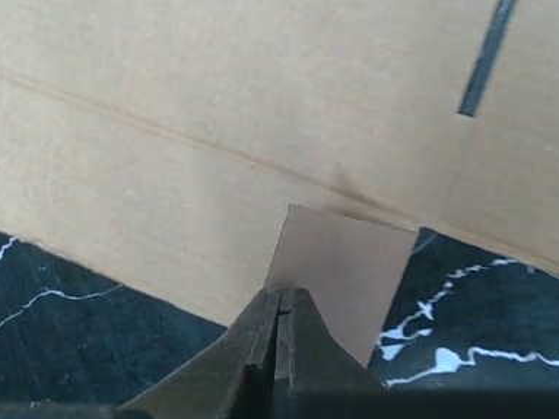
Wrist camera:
Who is nearer to the camera, point <476, 327> or point <140, 124>? Format: JSON Answer: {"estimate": "point <476, 327>"}
How far are point <73, 264> and point <148, 355> from each other in centimeters? Format: JSON Answer: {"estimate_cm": 3.9}
Is point <148, 139> in excess of 40cm from the lens? Format: JSON Answer: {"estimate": false}
nearer the camera? point <73, 264> or point <326, 193>
Format: JSON Answer: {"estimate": "point <326, 193>"}
From the camera, how far is point <148, 355> in centimeters? Format: JSON Answer: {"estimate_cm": 20.7}
